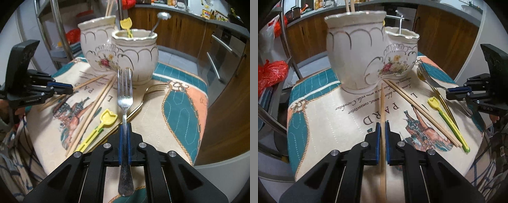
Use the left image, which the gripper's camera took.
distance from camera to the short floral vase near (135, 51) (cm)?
13.2cm
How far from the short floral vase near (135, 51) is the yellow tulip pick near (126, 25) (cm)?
8.2cm
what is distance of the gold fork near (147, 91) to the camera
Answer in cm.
18.1cm
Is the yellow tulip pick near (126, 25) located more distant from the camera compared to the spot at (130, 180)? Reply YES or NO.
YES
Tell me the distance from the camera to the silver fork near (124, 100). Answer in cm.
14.0cm
